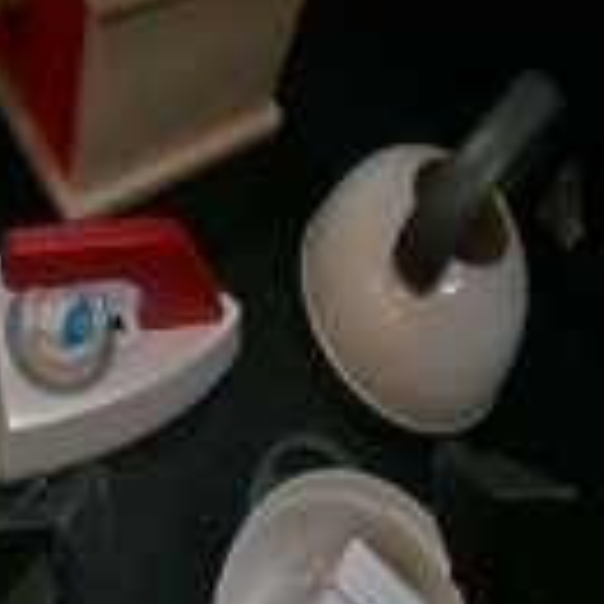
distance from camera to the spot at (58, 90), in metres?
0.34
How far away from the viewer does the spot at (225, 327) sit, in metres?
0.34
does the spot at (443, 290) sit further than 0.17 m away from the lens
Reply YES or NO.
YES
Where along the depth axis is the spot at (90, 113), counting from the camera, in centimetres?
34
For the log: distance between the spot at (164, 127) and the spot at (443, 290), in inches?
6
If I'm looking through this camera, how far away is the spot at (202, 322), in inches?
13
